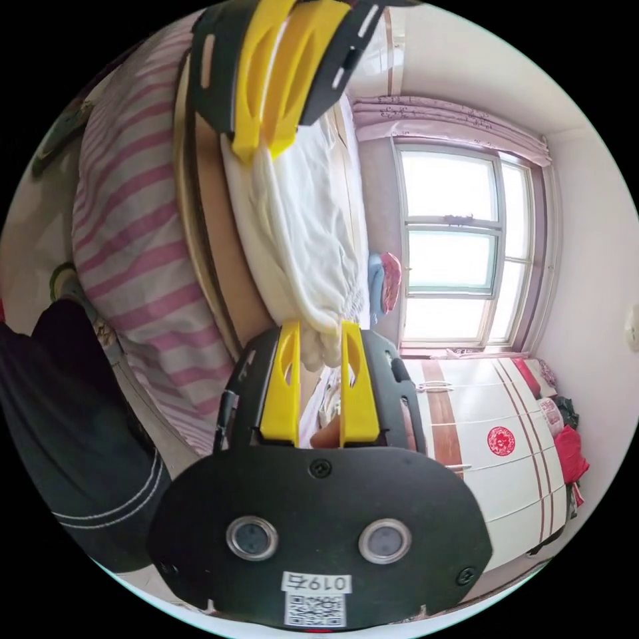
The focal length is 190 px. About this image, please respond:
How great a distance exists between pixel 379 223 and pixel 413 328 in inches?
86.48

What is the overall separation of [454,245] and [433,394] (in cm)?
252.0

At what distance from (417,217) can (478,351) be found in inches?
122.39

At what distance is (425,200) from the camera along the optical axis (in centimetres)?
243.2

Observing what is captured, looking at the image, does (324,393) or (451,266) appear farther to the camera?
(451,266)

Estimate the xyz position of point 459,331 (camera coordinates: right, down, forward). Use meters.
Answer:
(2.969, 0.176, 3.418)

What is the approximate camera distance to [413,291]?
3.198m

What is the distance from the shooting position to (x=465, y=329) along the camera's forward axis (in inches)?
132.69

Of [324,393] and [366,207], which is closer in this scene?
[324,393]

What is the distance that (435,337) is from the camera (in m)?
3.627

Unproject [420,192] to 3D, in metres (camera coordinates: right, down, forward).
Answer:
(1.614, -2.158, 2.392)

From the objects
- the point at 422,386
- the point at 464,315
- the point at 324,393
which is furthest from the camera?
the point at 464,315

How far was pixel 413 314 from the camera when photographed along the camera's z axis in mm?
3462

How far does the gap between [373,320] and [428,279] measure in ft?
5.061

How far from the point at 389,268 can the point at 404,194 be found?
1.382 meters

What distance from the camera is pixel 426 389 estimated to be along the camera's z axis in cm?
242.2

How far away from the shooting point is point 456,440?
1603mm

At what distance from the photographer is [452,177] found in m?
2.088

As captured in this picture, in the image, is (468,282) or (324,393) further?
(468,282)

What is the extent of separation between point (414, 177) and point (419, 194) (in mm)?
310

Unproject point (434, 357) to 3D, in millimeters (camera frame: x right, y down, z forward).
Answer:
(2127, 656, 3135)

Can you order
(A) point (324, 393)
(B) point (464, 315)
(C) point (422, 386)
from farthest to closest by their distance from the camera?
1. (B) point (464, 315)
2. (C) point (422, 386)
3. (A) point (324, 393)

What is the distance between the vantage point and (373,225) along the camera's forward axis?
260.7 centimetres
